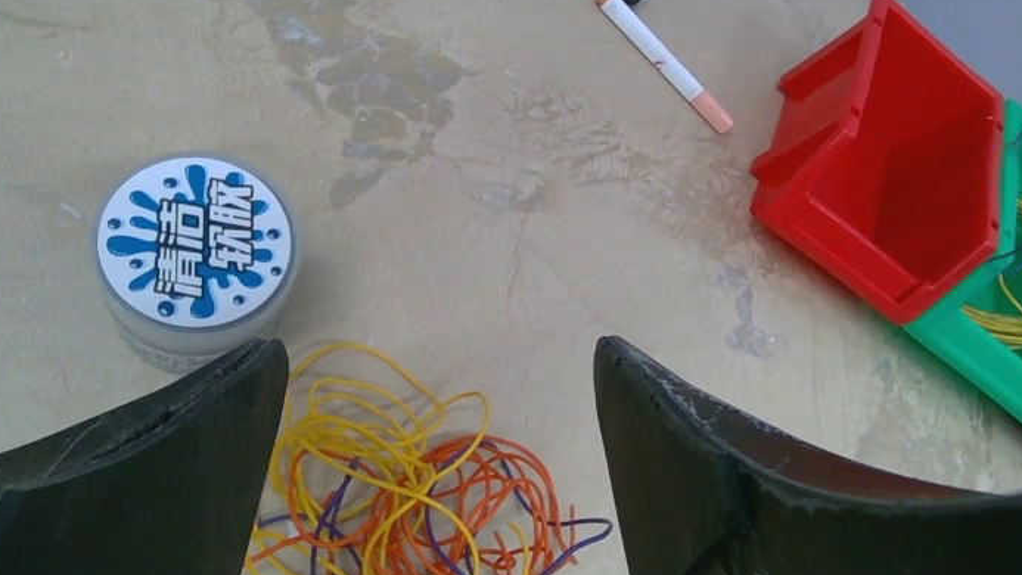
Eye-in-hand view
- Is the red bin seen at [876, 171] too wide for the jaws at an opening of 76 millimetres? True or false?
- true
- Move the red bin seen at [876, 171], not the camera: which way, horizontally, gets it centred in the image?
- left
